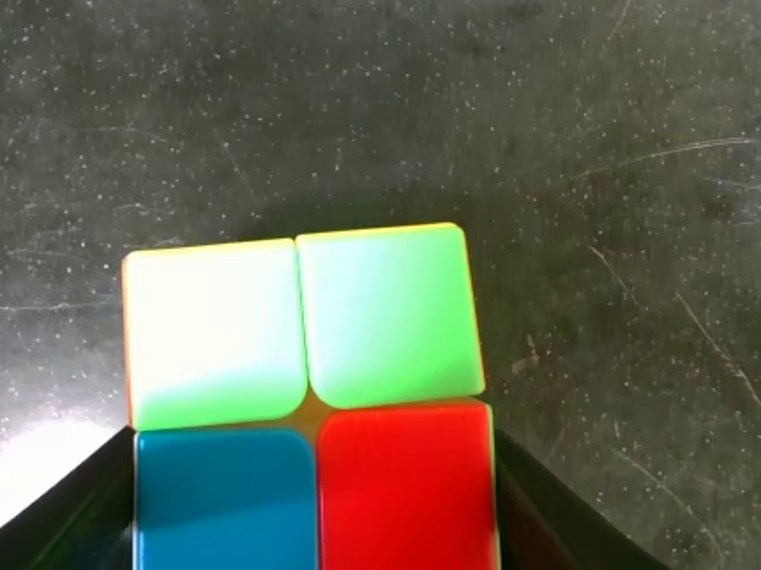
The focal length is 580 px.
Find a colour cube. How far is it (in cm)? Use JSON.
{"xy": [331, 313], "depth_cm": 8.1}
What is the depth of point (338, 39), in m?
0.139
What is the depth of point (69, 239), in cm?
12.9
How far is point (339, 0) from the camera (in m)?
0.140
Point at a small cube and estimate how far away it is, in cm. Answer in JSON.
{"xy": [225, 516], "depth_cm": 7.5}
